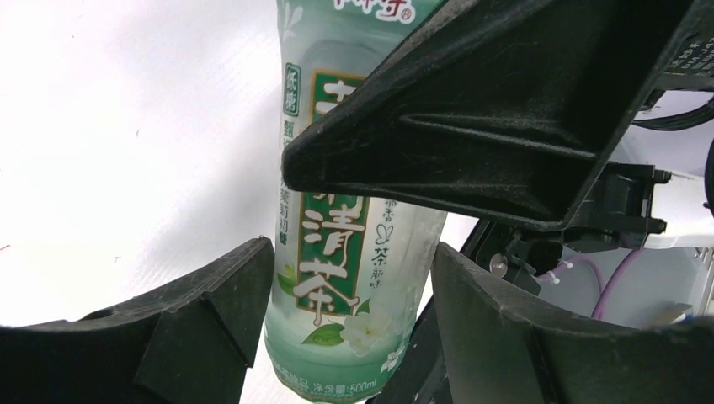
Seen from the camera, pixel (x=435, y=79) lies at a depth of 3.5 inches.
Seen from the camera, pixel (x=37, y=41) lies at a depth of 9.6 inches.
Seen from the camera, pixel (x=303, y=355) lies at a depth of 5.2 inches.
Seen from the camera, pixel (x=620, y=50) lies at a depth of 3.1 inches.
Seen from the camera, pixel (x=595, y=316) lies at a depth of 21.1 inches.
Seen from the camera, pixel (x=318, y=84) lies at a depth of 4.3 inches.
